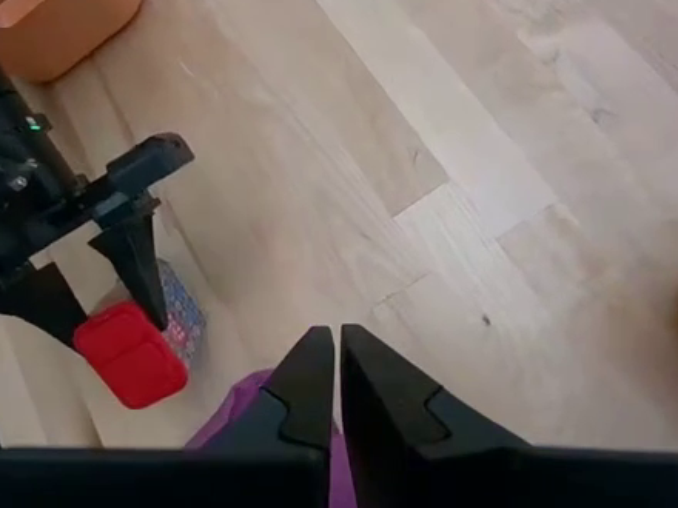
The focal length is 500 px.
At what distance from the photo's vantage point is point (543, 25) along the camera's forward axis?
14.09 inches

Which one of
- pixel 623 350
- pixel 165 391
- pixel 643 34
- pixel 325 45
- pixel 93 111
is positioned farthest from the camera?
pixel 93 111

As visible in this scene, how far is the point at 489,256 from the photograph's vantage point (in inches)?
13.24

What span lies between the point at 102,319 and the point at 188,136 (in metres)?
0.18

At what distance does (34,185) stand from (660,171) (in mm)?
361

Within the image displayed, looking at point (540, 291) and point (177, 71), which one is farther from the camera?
point (177, 71)

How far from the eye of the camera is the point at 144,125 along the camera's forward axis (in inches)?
16.17

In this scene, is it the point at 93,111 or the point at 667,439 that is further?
the point at 93,111

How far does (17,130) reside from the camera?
0.787 ft

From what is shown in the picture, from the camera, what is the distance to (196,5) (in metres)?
0.42

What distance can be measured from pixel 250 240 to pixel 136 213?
120 millimetres

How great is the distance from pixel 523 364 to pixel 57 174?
29.2 cm

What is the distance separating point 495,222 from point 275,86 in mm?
196

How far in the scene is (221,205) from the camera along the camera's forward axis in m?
0.38

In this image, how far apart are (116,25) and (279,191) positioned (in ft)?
0.72

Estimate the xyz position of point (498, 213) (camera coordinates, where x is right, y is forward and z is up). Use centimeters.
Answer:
(10.3, 34.0, 2.7)

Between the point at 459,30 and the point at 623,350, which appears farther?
the point at 459,30

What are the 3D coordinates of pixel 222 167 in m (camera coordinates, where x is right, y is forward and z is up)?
(-0.093, 0.388, 0.069)

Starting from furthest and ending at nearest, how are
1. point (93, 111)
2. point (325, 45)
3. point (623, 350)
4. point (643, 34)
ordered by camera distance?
point (93, 111) → point (325, 45) → point (643, 34) → point (623, 350)

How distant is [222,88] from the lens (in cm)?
40.2

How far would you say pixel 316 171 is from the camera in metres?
0.37

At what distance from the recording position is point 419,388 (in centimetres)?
7.5

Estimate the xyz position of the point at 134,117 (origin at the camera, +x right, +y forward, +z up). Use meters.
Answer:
(-0.176, 0.414, 0.117)
